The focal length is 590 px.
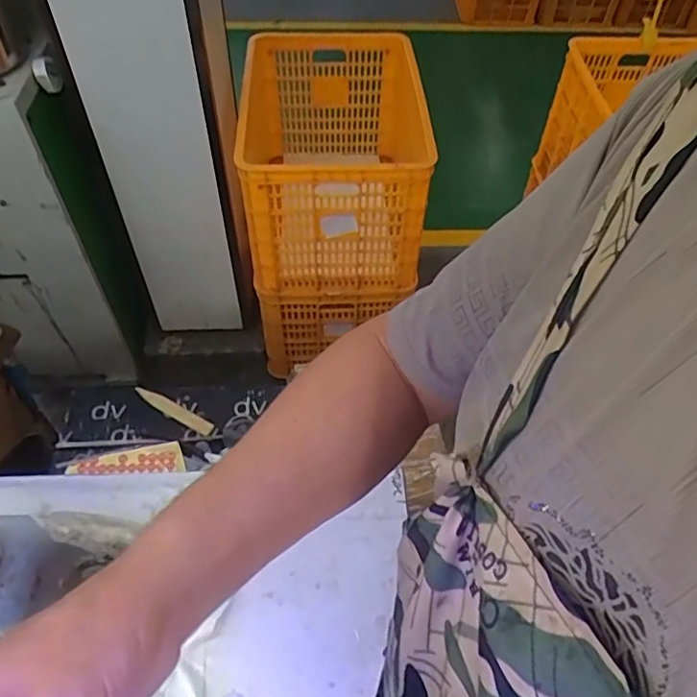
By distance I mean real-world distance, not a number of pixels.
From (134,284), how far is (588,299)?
1688mm

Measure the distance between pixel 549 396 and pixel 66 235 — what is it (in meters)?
1.385

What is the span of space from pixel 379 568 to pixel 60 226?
1094 millimetres

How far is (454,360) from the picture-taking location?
14.63 inches

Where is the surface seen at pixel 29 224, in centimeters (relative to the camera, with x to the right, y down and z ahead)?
(-72.0, -28.0, 133.4)

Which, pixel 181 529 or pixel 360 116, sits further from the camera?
pixel 360 116

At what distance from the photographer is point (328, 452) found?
364 mm

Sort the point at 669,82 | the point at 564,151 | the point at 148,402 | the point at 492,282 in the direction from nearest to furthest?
the point at 669,82
the point at 492,282
the point at 148,402
the point at 564,151

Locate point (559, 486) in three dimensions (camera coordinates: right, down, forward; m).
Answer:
(0.084, 0.055, 0.236)

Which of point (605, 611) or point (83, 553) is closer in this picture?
point (605, 611)

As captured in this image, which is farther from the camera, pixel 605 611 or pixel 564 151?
pixel 564 151

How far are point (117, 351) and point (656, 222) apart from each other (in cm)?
172.8

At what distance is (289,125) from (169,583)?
1.707 m

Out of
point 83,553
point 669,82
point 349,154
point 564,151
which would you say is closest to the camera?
point 669,82

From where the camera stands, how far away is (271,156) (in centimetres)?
196.8

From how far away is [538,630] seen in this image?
234mm

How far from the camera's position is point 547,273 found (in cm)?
28.7

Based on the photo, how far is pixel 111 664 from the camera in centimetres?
24.5

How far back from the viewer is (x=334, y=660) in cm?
63.1

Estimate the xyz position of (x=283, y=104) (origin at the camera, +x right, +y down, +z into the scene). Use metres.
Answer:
(-0.193, -0.726, 1.758)

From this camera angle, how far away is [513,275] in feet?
1.036

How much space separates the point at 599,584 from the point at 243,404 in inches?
31.02

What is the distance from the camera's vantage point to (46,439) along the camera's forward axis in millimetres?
1423
